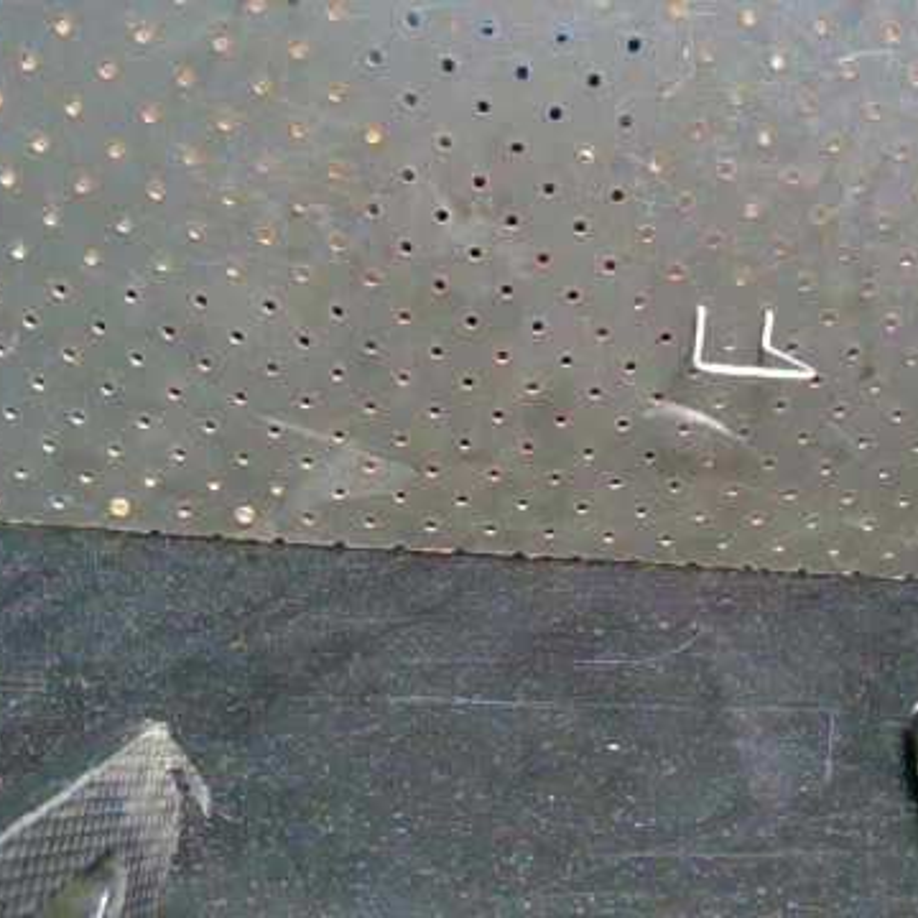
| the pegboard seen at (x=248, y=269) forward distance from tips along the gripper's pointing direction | 0.239 m |
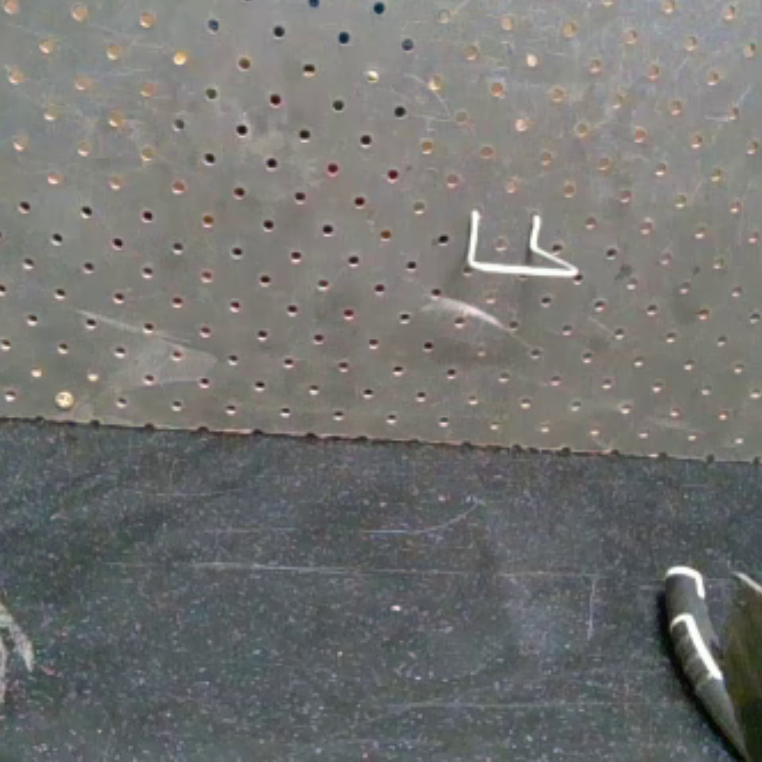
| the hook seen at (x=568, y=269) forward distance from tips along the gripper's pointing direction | 0.251 m |
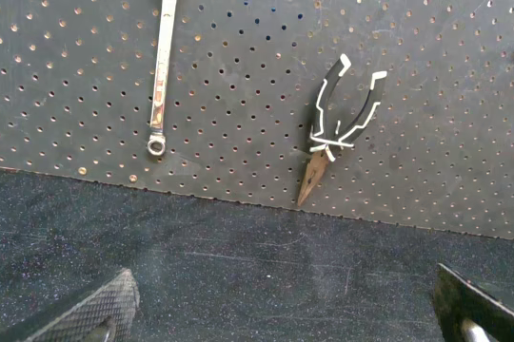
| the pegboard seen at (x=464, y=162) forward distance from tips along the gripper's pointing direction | 0.278 m |
